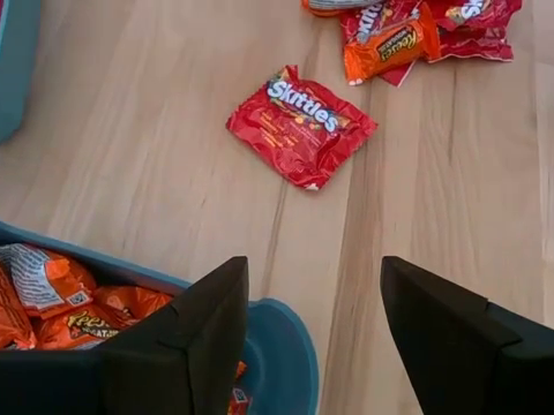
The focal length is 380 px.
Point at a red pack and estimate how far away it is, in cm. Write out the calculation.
Pixel: (305, 128)
Endpoints: (259, 89), (343, 161)
Apparent span = √((343 − 259)² + (161 − 89)²) = 111 px
Actual span ≈ 8.1 cm
Distance = focal length × actual span ÷ apparent span = 380 × 8.1 ÷ 111 = 27.7 cm
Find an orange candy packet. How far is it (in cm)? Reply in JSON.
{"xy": [53, 281], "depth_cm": 17.8}
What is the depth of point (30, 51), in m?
0.259
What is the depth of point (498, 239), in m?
0.262
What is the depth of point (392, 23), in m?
0.285
